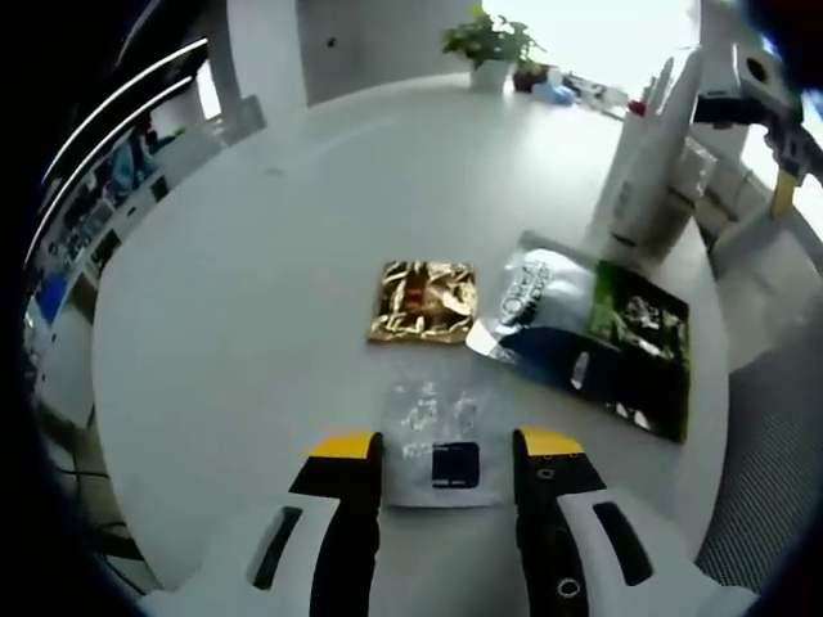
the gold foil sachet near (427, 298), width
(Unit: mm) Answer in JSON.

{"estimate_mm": 63}

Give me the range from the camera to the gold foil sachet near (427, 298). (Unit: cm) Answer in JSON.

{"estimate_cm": 16.9}

